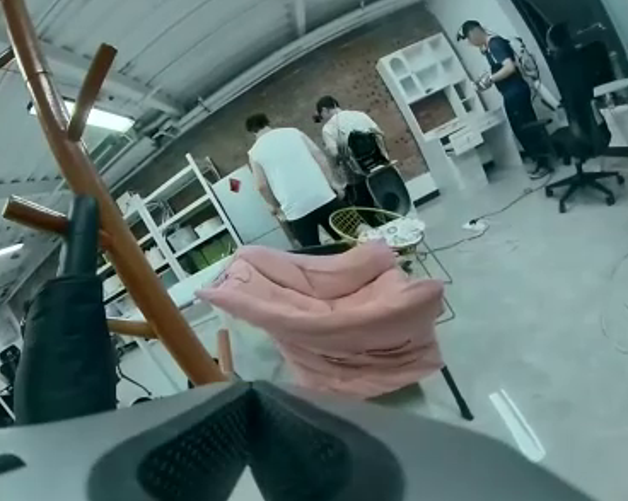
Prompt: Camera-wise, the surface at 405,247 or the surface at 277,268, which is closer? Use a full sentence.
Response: Of the surface at 405,247 and the surface at 277,268, the shallower in depth is the surface at 277,268.

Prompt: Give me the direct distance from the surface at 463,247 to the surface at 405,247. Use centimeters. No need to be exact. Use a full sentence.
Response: The direct distance between the surface at 463,247 and the surface at 405,247 works out to 89 cm.

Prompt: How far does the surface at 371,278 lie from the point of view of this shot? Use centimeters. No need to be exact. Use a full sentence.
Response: The surface at 371,278 appears at a camera distance of 116 cm.

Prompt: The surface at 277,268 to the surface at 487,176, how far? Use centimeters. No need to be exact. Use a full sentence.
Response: The real-world distance between the surface at 277,268 and the surface at 487,176 is approximately 303 cm.

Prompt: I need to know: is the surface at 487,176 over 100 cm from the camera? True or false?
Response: true

